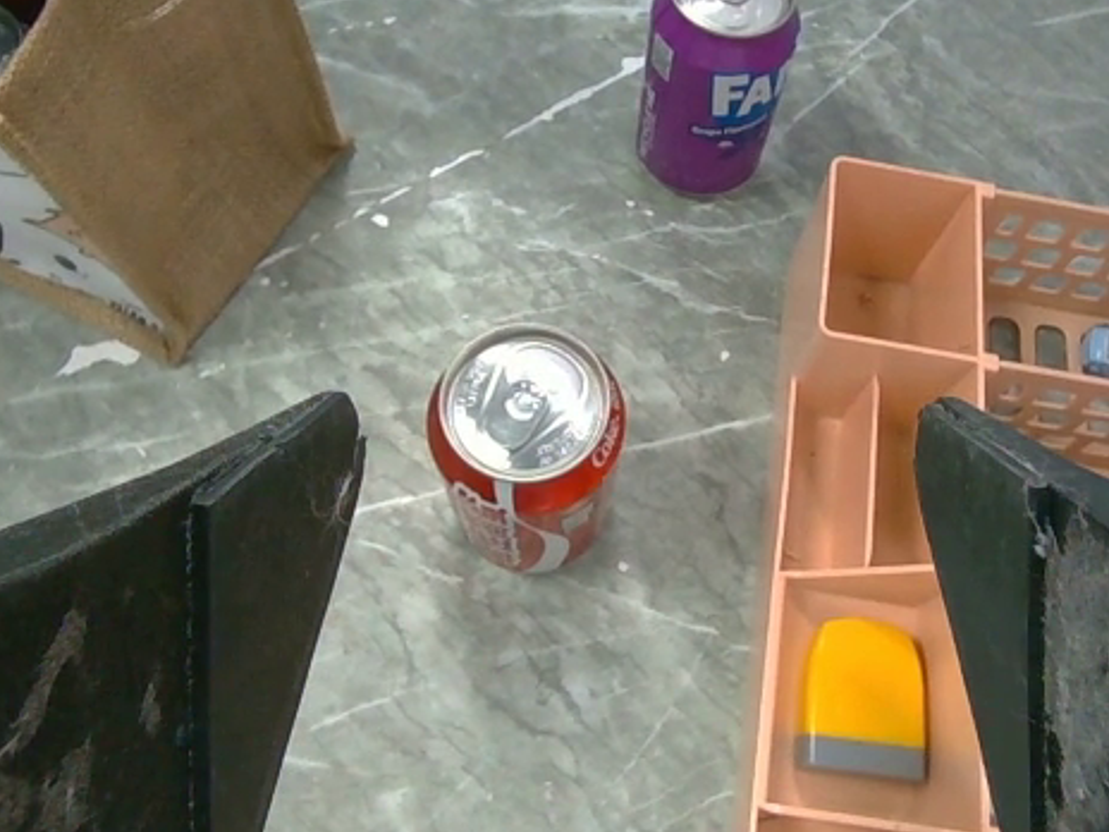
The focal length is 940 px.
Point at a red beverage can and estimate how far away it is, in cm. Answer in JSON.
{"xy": [524, 412], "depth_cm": 29.8}
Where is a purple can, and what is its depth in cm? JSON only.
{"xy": [727, 8], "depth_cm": 38.9}
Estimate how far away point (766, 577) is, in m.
0.38
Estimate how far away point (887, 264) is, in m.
0.45
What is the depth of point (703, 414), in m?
0.43
